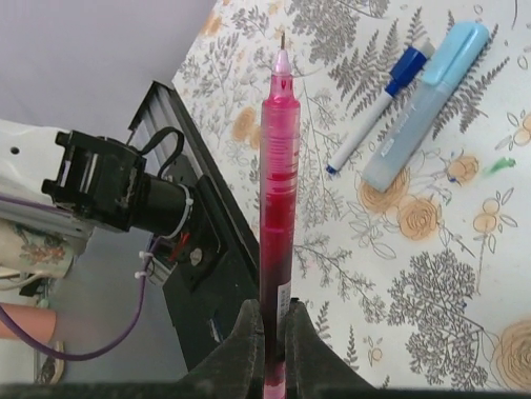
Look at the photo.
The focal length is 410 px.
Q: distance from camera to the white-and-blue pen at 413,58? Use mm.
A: 283 mm
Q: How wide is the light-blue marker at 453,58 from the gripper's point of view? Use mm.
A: 20 mm
